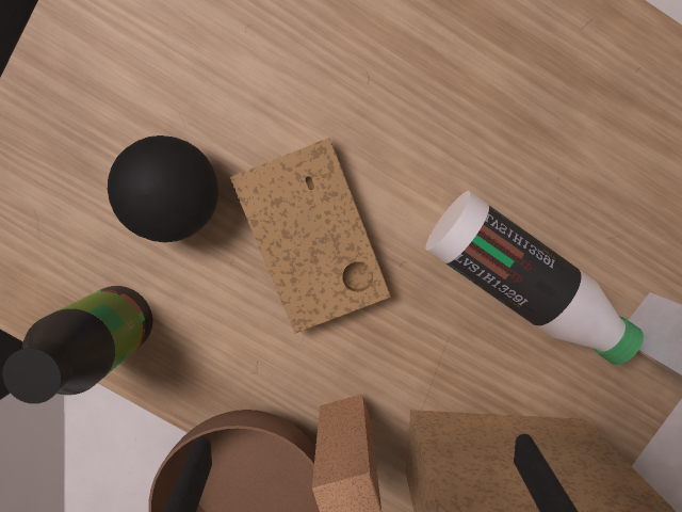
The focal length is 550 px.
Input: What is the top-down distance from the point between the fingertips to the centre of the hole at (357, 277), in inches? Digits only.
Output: 0.8
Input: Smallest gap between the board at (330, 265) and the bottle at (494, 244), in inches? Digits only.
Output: 1.3
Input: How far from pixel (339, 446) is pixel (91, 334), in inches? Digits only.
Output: 6.3
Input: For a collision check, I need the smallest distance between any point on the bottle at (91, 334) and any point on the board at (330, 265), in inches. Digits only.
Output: 3.7
